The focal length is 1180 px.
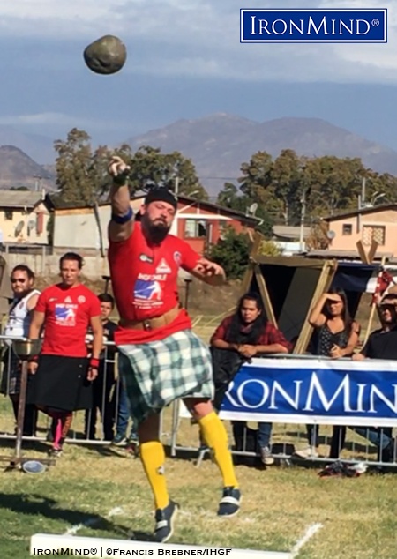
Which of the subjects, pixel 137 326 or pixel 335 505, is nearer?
pixel 137 326

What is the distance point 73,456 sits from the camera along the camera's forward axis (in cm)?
1030

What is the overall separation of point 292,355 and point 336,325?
678 millimetres

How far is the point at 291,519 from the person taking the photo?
790cm

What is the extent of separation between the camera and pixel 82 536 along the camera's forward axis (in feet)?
22.5

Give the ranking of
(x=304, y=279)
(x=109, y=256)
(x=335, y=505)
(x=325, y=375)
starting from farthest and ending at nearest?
(x=304, y=279)
(x=325, y=375)
(x=335, y=505)
(x=109, y=256)

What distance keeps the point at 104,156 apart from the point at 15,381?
445 cm

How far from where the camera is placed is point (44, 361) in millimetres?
10453

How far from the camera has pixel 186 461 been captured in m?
10.3

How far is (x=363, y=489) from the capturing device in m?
9.30

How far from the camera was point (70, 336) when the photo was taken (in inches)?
409

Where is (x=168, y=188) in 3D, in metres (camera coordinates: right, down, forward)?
(-0.18, -0.54, 6.99)

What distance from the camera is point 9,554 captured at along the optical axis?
6.34m

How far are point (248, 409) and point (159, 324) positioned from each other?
3.70 m

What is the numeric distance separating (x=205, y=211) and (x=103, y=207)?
6874 millimetres

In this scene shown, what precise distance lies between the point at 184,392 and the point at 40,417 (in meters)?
7.06

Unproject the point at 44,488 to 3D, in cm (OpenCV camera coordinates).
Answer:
(-113, 154, 862)

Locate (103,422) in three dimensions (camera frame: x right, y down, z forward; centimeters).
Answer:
(-89, 135, 1106)

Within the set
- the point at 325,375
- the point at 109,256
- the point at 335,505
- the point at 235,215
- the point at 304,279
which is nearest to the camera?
the point at 109,256

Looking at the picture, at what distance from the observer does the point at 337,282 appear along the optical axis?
1805 centimetres

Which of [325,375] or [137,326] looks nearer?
[137,326]

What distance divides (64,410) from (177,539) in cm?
363
